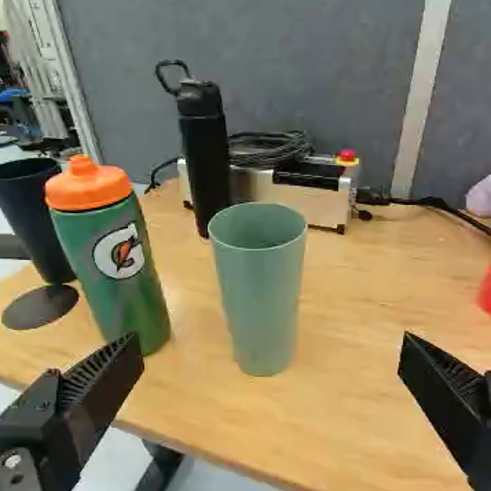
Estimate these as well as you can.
Input: How long is the green cup near column 257, row 238 please (inches)? Reply in plain English.
Output: Roughly 6.8 inches.
Input: Give me the width of the green cup near column 257, row 238, please. Give it in inches. Reply in plain English.
Output: That'd be about 2.7 inches.
Input: How far from the camera would you say the dark cup near column 17, row 182 is (inches)? Reply in plain English.
Output: It's 14.8 inches away.
